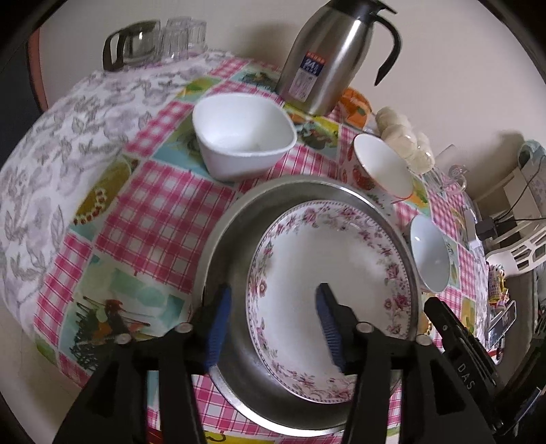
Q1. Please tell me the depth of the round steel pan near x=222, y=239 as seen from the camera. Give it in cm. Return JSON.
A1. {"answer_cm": 14.1}

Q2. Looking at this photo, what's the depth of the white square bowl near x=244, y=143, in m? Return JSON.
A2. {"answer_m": 0.263}

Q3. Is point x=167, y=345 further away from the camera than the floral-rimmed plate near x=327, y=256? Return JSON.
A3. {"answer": false}

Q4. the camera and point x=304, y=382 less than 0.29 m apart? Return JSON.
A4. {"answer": true}

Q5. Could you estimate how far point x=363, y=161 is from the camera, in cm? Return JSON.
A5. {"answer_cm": 29.6}

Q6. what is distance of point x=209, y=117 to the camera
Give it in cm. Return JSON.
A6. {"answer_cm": 21.3}

